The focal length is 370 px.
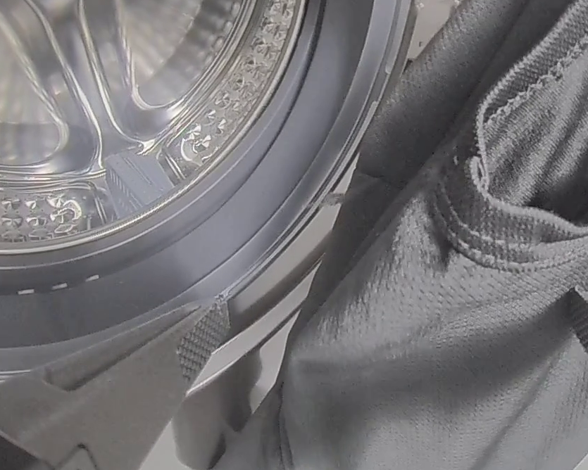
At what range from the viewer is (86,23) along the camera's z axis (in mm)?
321

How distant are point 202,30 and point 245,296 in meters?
0.337

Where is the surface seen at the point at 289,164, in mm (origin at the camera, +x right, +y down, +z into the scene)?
(-3, -43, 230)

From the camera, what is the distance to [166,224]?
0.845 feet

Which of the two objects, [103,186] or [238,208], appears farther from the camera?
[103,186]

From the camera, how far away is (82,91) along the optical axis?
0.374 metres

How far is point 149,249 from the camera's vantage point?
25.0 centimetres

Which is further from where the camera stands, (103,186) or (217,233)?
(103,186)

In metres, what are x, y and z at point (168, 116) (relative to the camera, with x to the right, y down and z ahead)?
(-0.169, -0.145, 0.463)

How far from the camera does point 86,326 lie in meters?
0.201

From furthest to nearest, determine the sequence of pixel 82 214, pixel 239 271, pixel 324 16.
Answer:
pixel 82 214
pixel 239 271
pixel 324 16

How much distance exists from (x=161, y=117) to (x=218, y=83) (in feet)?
0.285

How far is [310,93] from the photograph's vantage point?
0.216 metres

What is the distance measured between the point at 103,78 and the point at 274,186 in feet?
0.935

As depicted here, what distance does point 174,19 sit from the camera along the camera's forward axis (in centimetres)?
38.1

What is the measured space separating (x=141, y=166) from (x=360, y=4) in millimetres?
337

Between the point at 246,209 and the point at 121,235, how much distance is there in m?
0.090

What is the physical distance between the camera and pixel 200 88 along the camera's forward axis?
45.0cm

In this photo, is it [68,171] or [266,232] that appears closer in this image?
[266,232]

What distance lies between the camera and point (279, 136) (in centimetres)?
24.1

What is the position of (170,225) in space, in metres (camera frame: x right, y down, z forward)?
(-0.084, -0.004, 0.257)

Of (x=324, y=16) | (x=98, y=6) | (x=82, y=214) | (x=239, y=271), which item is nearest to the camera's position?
(x=324, y=16)

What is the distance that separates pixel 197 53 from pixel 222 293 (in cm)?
33.1
